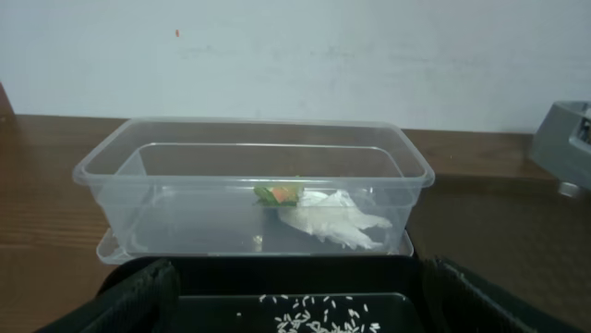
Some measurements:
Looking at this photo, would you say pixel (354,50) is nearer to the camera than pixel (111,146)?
no

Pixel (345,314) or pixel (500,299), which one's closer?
pixel (500,299)

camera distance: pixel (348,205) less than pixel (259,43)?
yes

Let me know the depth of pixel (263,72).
55.8 cm

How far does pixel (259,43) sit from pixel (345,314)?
45.6 cm

